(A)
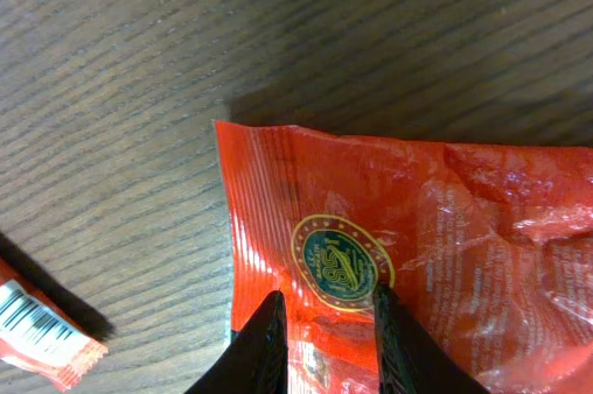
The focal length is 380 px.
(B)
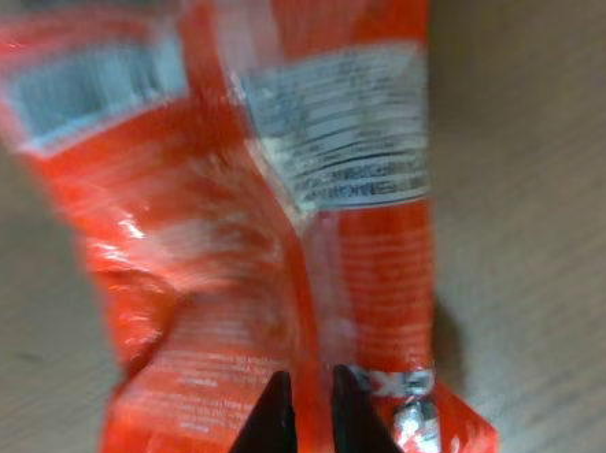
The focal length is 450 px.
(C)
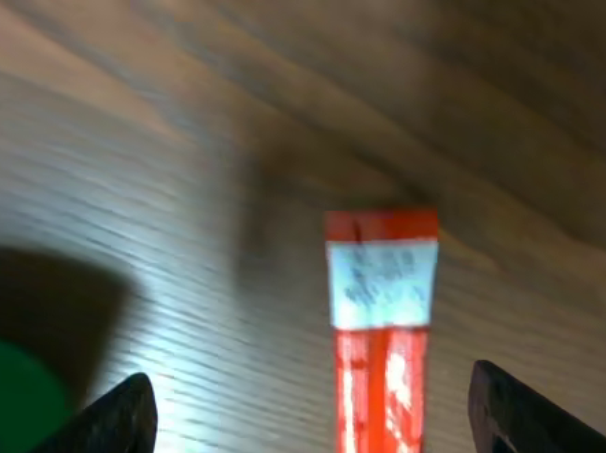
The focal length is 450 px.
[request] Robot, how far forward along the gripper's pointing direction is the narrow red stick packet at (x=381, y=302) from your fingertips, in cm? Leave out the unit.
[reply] 4.1
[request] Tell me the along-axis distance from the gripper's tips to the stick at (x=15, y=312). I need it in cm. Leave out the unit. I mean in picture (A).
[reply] 2.2
